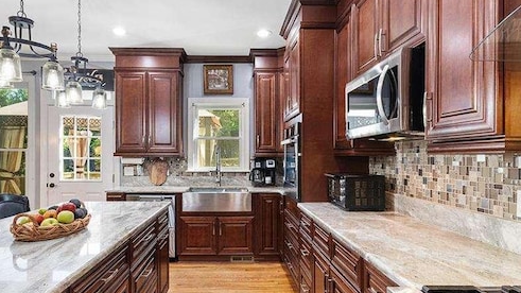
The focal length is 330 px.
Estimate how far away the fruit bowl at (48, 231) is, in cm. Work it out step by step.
Endpoints: (9, 226), (87, 226)
Physical size ≈ 37.1 cm
Size in pixels = 87 - 9 = 78 px
Distance from the camera = focal length × physical size / size in pixels = 330 × 37.1 / 78 = 157.0 cm
